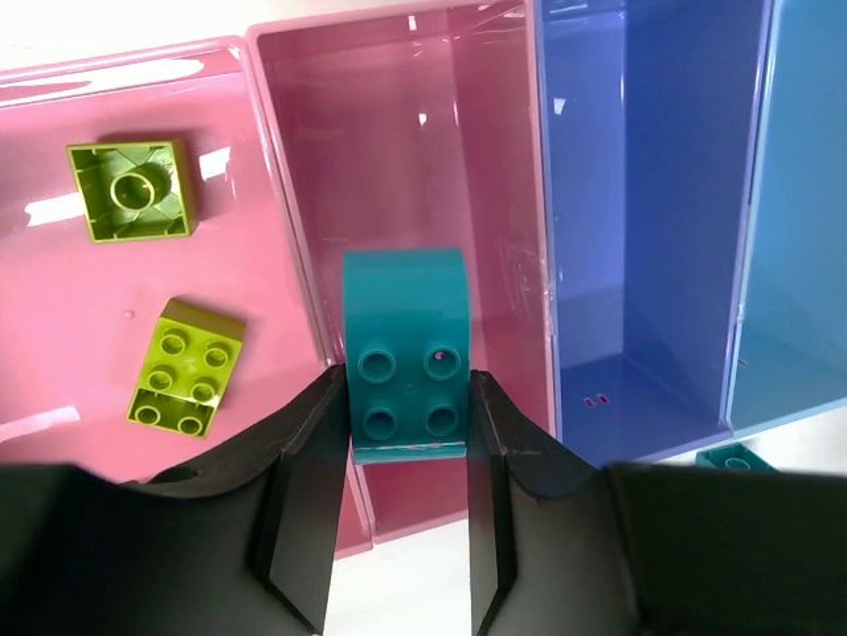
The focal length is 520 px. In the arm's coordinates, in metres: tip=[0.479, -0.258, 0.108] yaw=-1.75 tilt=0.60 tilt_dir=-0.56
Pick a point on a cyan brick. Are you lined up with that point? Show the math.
Cyan brick: at (404, 354)
Spot straight below the gripper: (402, 381)
Error right in the picture ~ -0.003 m
Error up in the picture ~ 0.015 m
Picture right, in the arm's axes = (cos(yaw), sin(yaw)) = (cos(-1.75), sin(-1.75)) = (-0.178, -0.984)
Picture up, in the arm's axes = (-sin(yaw), cos(yaw)) = (0.984, -0.178)
Move = error right * picture right + error up * picture up = -0.003 * (-0.178, -0.984) + 0.015 * (0.984, -0.178) = (0.015, 0.000) m
Goal = tip + move = (0.479, -0.258) + (0.015, 0.000) = (0.494, -0.258) m
Length of the move = sqrt(0.015**2 + 0.000**2) = 0.015 m
Lined up (within 0.02 m)? 0.015 < 0.02, so yes
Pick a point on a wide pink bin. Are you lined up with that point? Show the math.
Wide pink bin: at (80, 305)
Spot straight below the gripper: (402, 381)
Error right in the picture ~ -0.111 m
Error up in the picture ~ 0.004 m
Picture right, in the arm's axes = (cos(yaw), sin(yaw)) = (cos(-1.75), sin(-1.75)) = (-0.178, -0.984)
Picture up, in the arm's axes = (-sin(yaw), cos(yaw)) = (0.984, -0.178)
Move = error right * picture right + error up * picture up = -0.111 * (-0.178, -0.984) + 0.004 * (0.984, -0.178) = (0.024, 0.109) m
Goal = tip + move = (0.479, -0.258) + (0.024, 0.109) = (0.503, -0.149) m
Length of the move = sqrt(0.024**2 + 0.109**2) = 0.112 m
Lined up (within 0.02 m)? 0.112 >= 0.02, so no
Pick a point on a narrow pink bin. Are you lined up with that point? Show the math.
Narrow pink bin: at (396, 146)
Spot straight below the gripper: (402, 381)
Error right in the picture ~ 0.015 m
Error up in the picture ~ 0.064 m
Picture right, in the arm's axes = (cos(yaw), sin(yaw)) = (cos(-1.75), sin(-1.75)) = (-0.178, -0.984)
Picture up, in the arm's axes = (-sin(yaw), cos(yaw)) = (0.984, -0.178)
Move = error right * picture right + error up * picture up = 0.015 * (-0.178, -0.984) + 0.064 * (0.984, -0.178) = (0.060, -0.026) m
Goal = tip + move = (0.479, -0.258) + (0.060, -0.026) = (0.539, -0.284) m
Length of the move = sqrt(0.060**2 + (-0.026)**2) = 0.065 m
Lined up (within 0.02 m)? 0.065 >= 0.02, so no
